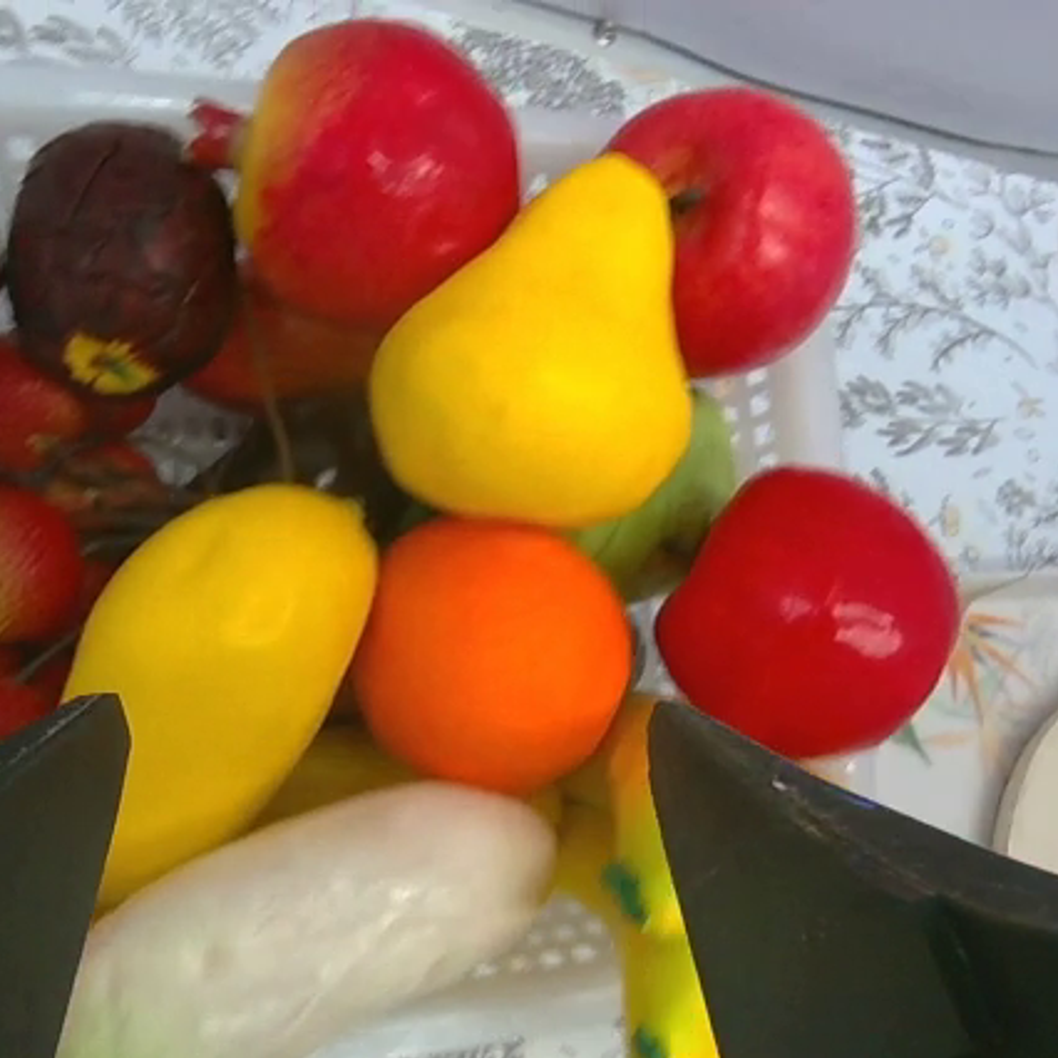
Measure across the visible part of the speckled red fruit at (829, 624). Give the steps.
Actual size ≈ 6.6 cm
Opposite edges: (703, 546), (933, 689)
Size in pixels = √((933 - 703)² + (689 - 546)²) = 271 px
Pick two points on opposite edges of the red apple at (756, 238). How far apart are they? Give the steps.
Actual size ≈ 7.3 cm
Opposite edges: (704, 90), (795, 345)
Size in pixels = √((795 - 704)² + (345 - 90)²) = 271 px
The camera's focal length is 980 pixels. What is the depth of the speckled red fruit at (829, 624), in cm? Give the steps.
Distance = focal length × actual size / size in pixels = 980 × 6.6 / 271 = 23.9 cm
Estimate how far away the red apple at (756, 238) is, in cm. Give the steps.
Distance = focal length × actual size / size in pixels = 980 × 7.3 / 271 = 26.4 cm
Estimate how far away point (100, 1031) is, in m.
0.195
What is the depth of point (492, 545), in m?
0.241
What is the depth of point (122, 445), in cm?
30.2
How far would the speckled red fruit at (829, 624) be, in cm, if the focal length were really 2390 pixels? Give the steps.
Distance = focal length × actual size / size in pixels = 2390 × 6.6 / 271 = 58.2 cm
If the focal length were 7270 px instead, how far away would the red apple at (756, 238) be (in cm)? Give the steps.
Distance = focal length × actual size / size in pixels = 7270 × 7.3 / 271 = 195.8 cm
